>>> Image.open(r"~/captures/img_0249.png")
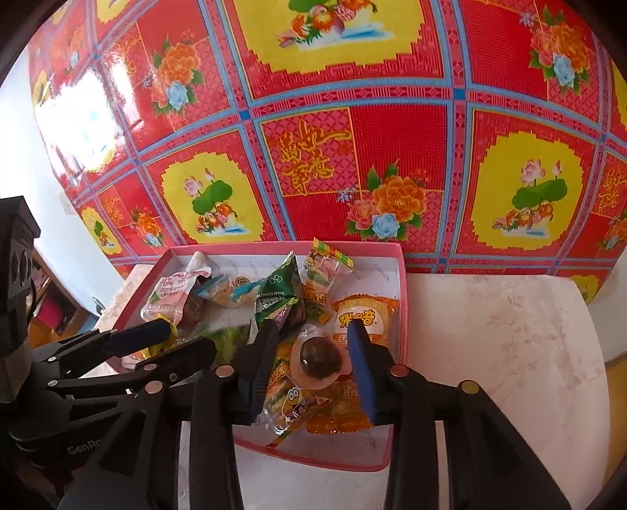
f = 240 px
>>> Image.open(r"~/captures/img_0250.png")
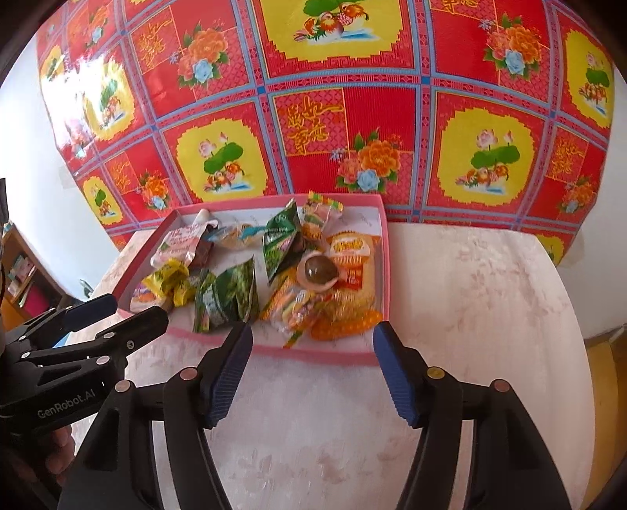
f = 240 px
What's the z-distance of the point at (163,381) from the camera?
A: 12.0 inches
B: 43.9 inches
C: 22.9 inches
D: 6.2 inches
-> D: 6.2 inches
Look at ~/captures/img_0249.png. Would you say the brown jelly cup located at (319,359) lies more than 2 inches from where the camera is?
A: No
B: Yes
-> B: Yes
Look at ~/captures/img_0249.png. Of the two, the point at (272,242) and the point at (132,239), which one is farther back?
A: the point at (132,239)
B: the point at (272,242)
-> A: the point at (132,239)
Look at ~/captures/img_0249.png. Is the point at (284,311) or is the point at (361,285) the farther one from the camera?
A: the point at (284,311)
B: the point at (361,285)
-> B: the point at (361,285)
